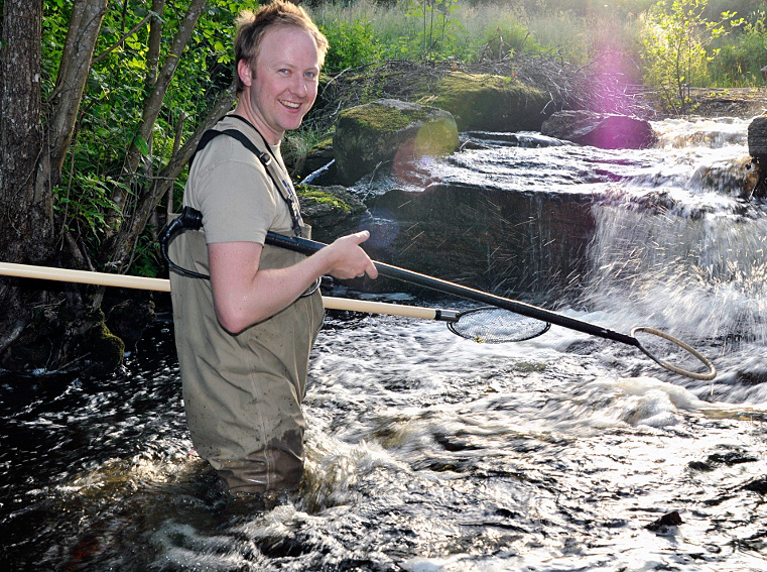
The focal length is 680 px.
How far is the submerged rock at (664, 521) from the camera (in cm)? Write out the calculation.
Endpoints: (646, 528), (679, 513)
Physical span: about 15.4 cm
Span in the image = sqrt((679 - 646)^2 + (528 - 513)^2) = 36 px
Distance = focal length * physical span / span in the image = 680 * 15.4 / 36 = 290.9 cm
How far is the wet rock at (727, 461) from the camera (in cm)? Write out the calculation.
Endpoints: (689, 467), (748, 454)
Physical span: about 30.7 cm
Span in the image = sqrt((748 - 689)^2 + (467 - 454)^2) = 60 px
Distance = focal length * physical span / span in the image = 680 * 30.7 / 60 = 347.9 cm
